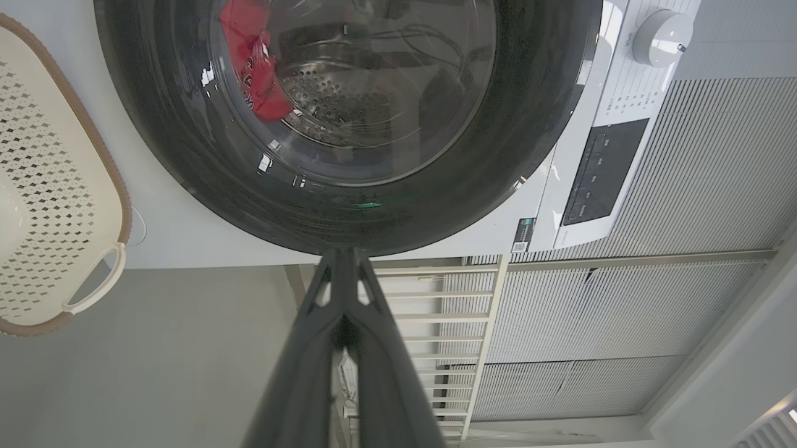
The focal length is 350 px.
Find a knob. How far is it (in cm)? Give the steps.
Position in the image: (661, 36)
Edges: (637, 32), (686, 45)
Apparent size = √((686 - 637)² + (45 - 32)²) = 51 px
Real size ≈ 5.4 cm
Depth = focal length × real size / apparent size = 350 × 5.4 / 51 = 37.1 cm
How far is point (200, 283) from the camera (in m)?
0.94
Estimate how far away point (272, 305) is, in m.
1.52
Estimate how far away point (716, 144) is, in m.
1.45
